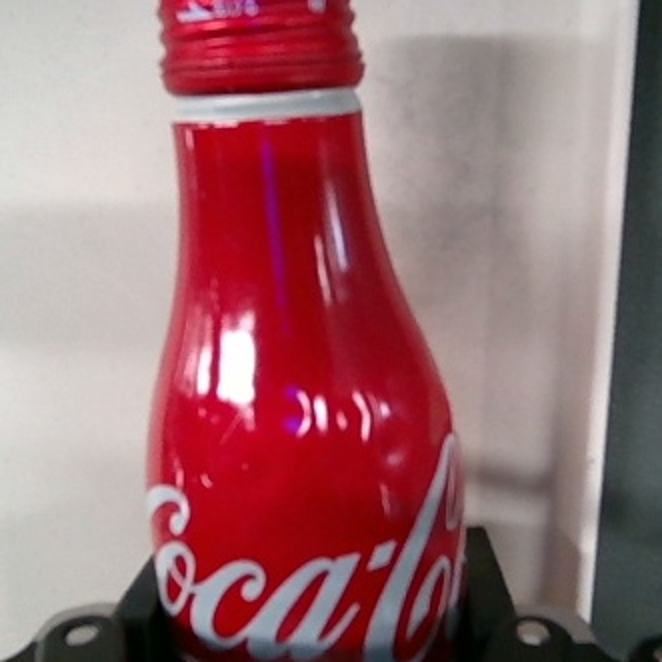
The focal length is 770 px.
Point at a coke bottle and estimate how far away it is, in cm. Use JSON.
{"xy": [307, 503], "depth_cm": 10.1}
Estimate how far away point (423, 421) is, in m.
0.107
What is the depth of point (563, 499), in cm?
16.9
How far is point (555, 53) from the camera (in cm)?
15.5
